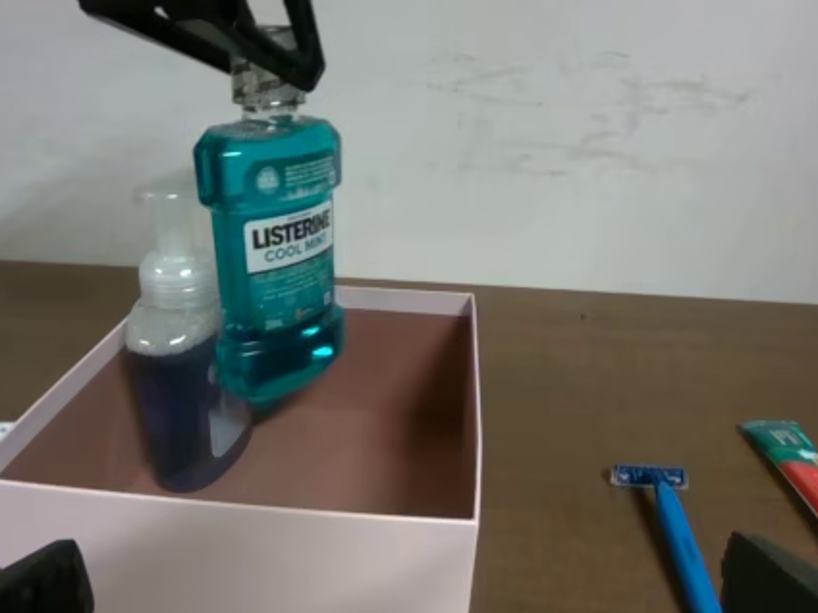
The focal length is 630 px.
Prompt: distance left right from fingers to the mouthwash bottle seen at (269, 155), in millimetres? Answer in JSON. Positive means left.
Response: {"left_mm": 53}

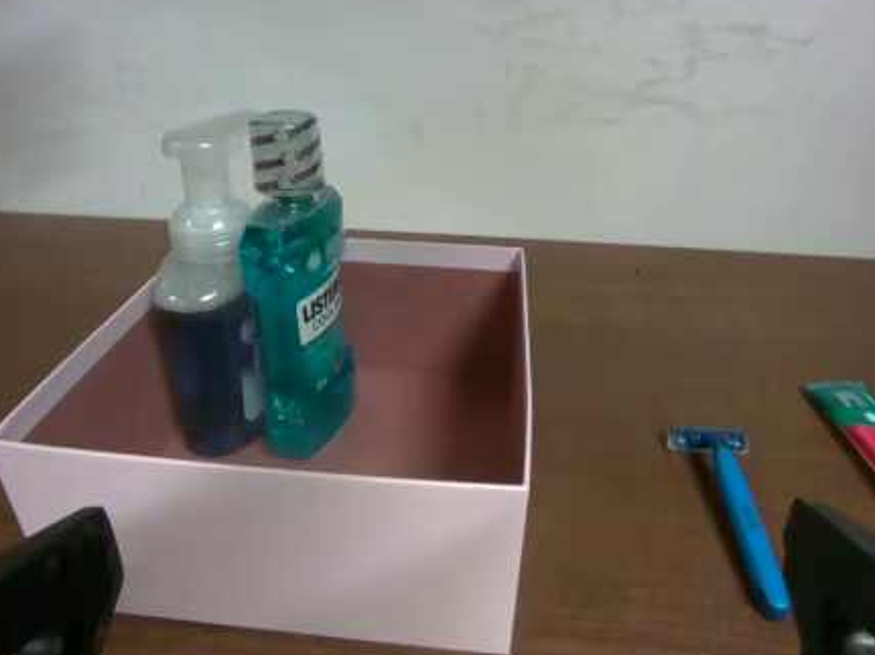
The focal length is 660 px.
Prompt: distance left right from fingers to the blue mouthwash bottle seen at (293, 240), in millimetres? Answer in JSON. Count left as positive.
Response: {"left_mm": 66}

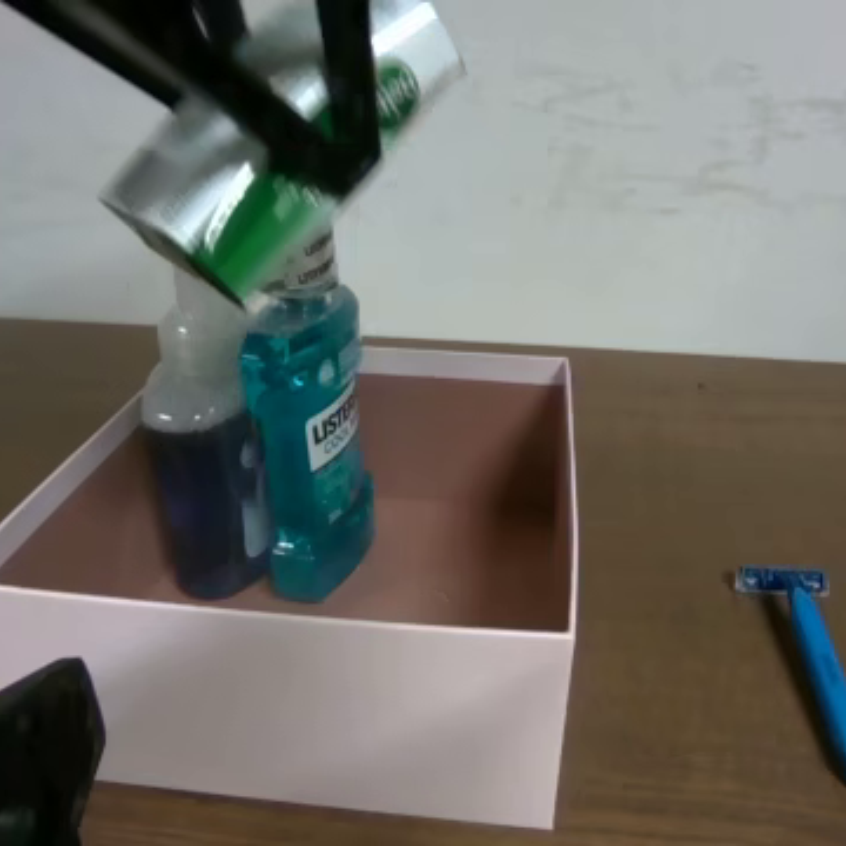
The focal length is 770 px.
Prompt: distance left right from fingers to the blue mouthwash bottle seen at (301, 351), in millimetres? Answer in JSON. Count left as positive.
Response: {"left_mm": 66}

